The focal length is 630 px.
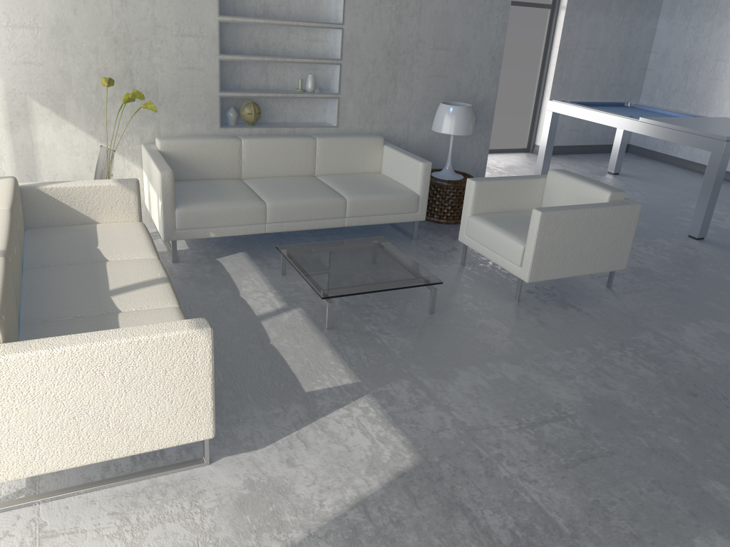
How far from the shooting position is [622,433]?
2.67m

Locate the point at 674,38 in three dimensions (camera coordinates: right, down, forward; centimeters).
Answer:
(386, -294, 790)

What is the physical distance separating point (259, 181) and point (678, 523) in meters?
3.31

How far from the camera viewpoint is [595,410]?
281 cm

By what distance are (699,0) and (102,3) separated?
6858mm

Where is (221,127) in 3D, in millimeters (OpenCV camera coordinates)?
(-1045, -1066, 4600)

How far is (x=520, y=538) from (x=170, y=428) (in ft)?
3.99

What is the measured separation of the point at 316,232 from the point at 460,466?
265 centimetres

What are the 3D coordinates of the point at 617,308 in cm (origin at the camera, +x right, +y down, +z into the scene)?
(153, 21, 385)

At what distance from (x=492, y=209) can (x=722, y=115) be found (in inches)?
191

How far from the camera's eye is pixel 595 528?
2151 mm

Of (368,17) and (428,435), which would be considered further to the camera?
(368,17)

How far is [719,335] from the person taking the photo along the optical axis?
3.61 meters

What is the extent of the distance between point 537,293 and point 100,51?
3.21m

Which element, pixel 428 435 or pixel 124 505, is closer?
pixel 124 505

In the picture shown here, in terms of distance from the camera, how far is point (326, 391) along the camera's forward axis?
2.79m

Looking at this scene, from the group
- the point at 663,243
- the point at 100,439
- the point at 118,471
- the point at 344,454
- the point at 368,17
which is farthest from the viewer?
the point at 663,243

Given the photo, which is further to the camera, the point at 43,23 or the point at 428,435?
the point at 43,23

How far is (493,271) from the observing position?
14.0 ft

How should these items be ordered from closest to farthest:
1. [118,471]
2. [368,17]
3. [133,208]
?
1. [118,471]
2. [133,208]
3. [368,17]

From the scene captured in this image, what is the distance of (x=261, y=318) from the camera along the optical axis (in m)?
3.38

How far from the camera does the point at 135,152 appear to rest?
4419 millimetres

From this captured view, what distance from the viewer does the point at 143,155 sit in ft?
14.2
